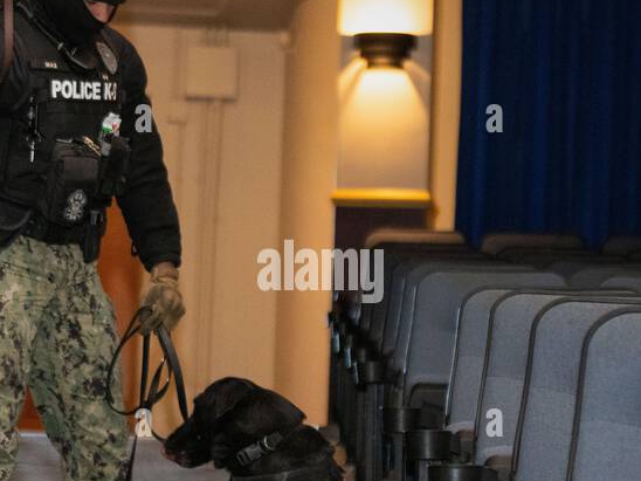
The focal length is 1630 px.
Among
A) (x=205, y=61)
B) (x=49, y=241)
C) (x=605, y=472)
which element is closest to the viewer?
(x=605, y=472)

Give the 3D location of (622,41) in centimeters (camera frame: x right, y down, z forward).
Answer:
(164, -107, 889)

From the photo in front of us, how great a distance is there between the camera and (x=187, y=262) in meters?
11.5

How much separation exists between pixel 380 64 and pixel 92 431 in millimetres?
5657

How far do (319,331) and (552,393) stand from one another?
704 centimetres

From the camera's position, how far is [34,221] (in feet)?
10.9

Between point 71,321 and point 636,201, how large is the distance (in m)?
5.91

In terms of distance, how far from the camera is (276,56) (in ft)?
38.4

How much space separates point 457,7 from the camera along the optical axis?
9.06 meters

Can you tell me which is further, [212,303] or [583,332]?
[212,303]

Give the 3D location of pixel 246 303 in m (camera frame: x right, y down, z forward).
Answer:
(-0.53, 0.45, 11.61)

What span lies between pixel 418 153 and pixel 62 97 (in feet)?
18.8

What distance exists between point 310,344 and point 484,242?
2018 mm

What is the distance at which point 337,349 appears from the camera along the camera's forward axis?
674cm

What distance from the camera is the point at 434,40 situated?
29.7ft

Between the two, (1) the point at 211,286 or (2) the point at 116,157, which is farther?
(1) the point at 211,286

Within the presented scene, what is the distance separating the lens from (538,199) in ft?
29.1

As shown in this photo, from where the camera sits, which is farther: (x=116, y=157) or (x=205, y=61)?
(x=205, y=61)

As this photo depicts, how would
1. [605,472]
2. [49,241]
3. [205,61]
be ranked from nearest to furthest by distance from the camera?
1. [605,472]
2. [49,241]
3. [205,61]

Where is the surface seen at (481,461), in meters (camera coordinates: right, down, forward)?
(0.30, 0.41, 3.02)

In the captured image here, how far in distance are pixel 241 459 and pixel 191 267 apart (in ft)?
27.6

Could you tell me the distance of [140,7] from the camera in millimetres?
11327

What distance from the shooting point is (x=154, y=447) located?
24.3ft
